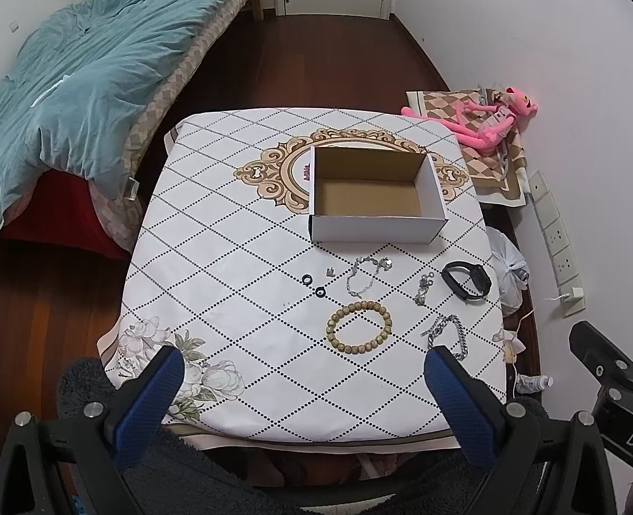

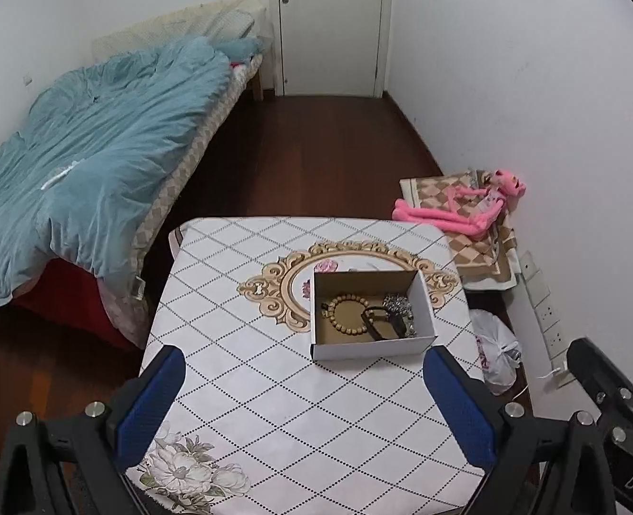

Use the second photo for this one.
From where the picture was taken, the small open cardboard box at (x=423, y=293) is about 17.2 inches away.
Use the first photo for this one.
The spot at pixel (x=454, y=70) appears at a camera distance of 44.3 inches.
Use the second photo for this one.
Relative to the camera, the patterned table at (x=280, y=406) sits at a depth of 15.1 inches.
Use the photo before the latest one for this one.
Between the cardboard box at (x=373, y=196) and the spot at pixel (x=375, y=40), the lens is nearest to the cardboard box at (x=373, y=196).
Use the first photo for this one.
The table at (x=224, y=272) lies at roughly 15.4 inches from the camera.
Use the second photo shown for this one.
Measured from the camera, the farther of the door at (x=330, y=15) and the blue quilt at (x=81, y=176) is the door.
